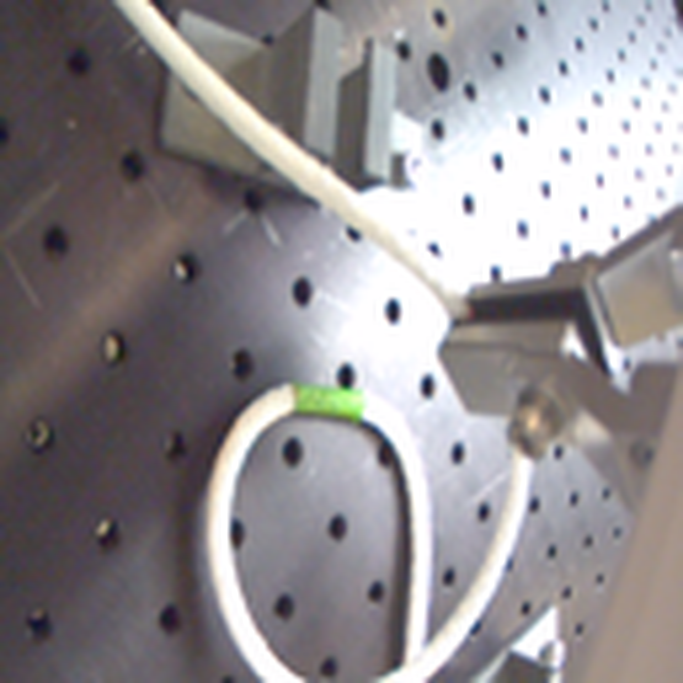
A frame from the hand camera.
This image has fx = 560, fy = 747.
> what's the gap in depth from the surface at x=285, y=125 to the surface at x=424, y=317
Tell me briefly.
By about 0.052m.
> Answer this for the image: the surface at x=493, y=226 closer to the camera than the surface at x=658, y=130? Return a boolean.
True
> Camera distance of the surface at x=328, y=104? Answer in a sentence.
The depth is 0.129m.
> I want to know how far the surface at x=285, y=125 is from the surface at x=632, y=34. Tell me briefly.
Somewhere around 0.279m.
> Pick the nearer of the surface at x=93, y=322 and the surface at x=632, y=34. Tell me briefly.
the surface at x=93, y=322
